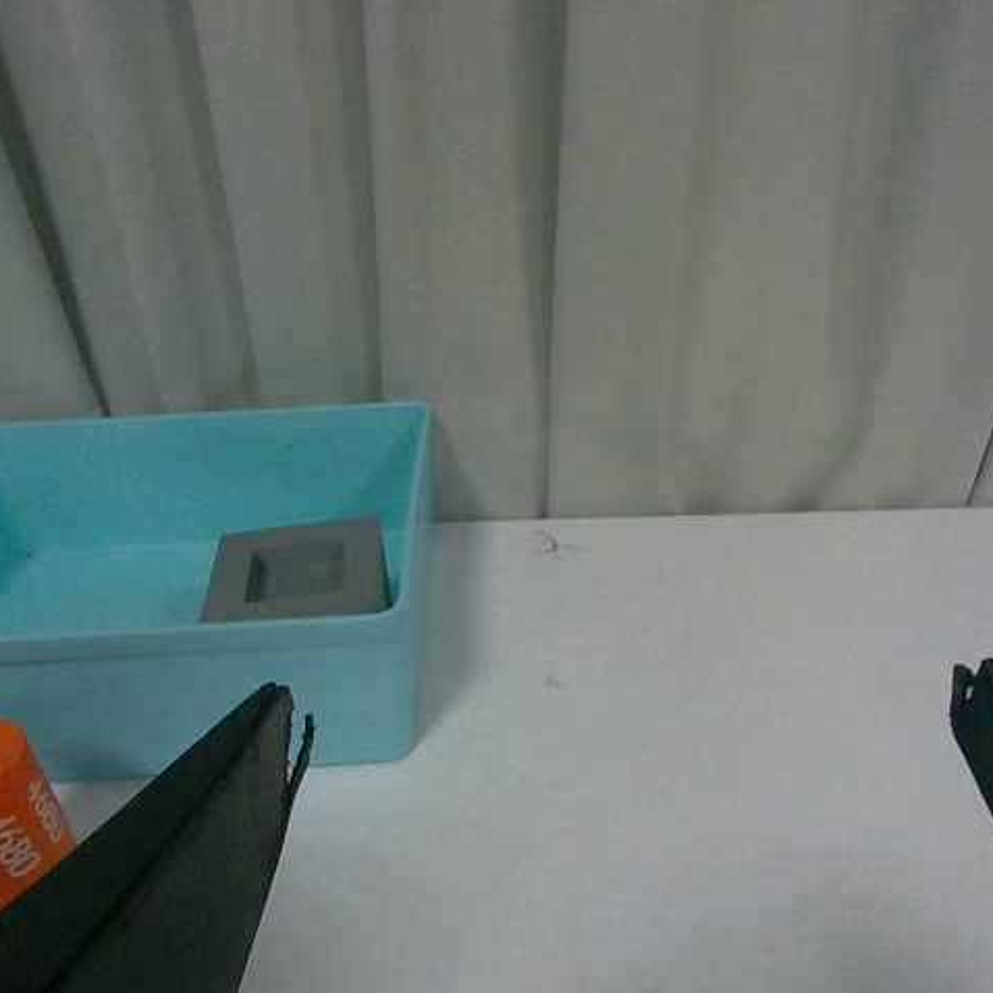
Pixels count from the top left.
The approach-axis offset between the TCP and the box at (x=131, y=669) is 0.21 m.
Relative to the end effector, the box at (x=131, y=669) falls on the left.
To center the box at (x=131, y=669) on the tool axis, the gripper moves 0.19 m left and 0.18 m down.
